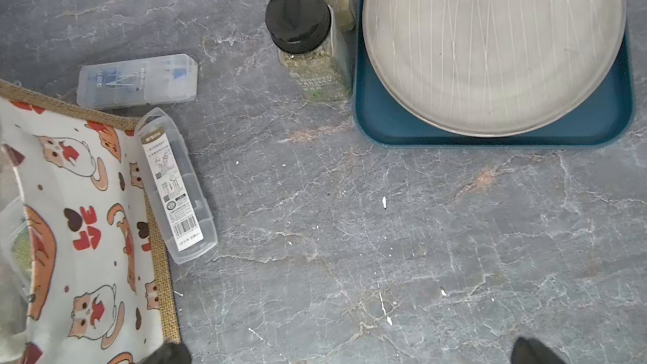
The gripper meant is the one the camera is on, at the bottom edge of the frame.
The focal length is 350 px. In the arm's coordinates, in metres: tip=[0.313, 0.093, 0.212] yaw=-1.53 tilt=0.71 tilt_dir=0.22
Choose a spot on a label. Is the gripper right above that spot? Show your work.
Label: pixel (170, 186)
Going straight down, the gripper lands at: (391, 285)
Offset right in the picture ~ -0.202 m
Offset up in the picture ~ 0.078 m
Picture right, in the arm's axes = (cos(yaw), sin(yaw)) = (cos(-1.53), sin(-1.53)) = (0.041, -0.999)
Picture up, in the arm's axes = (-sin(yaw), cos(yaw)) = (0.999, 0.041)
Move = offset right * picture right + offset up * picture up = -0.202 * (0.041, -0.999) + 0.078 * (0.999, 0.041) = (0.070, 0.205) m
Goal = tip + move = (0.313, 0.093) + (0.070, 0.205) = (0.383, 0.298) m
Length of the move = sqrt(0.070**2 + 0.205**2) = 0.217 m
Lined up (within 0.02 m)? 0.217 >= 0.02, so no
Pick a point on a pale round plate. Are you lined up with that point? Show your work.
Pale round plate: pixel (493, 15)
Going straight down, the gripper lands at: (391, 285)
Offset right in the picture ~ 0.094 m
Offset up in the picture ~ 0.211 m
Picture right, in the arm's axes = (cos(yaw), sin(yaw)) = (cos(-1.53), sin(-1.53)) = (0.041, -0.999)
Picture up, in the arm's axes = (-sin(yaw), cos(yaw)) = (0.999, 0.041)
Move = offset right * picture right + offset up * picture up = 0.094 * (0.041, -0.999) + 0.211 * (0.999, 0.041) = (0.215, -0.085) m
Goal = tip + move = (0.313, 0.093) + (0.215, -0.085) = (0.528, 0.008) m
Length of the move = sqrt(0.215**2 + (-0.085)**2) = 0.231 m
Lined up (within 0.02 m)? 0.231 >= 0.02, so no
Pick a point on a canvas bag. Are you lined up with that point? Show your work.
Canvas bag: pixel (110, 313)
Going straight down, the gripper lands at: (391, 285)
Offset right in the picture ~ -0.192 m
Offset up in the picture ~ -0.016 m
Picture right, in the arm's axes = (cos(yaw), sin(yaw)) = (cos(-1.53), sin(-1.53)) = (0.041, -0.999)
Picture up, in the arm's axes = (-sin(yaw), cos(yaw)) = (0.999, 0.041)
Move = offset right * picture right + offset up * picture up = -0.192 * (0.041, -0.999) + (-0.016) * (0.999, 0.041) = (-0.024, 0.191) m
Goal = tip + move = (0.313, 0.093) + (-0.024, 0.191) = (0.289, 0.284) m
Length of the move = sqrt((-0.024)**2 + 0.191**2) = 0.193 m
Lined up (within 0.02 m)? 0.193 >= 0.02, so no
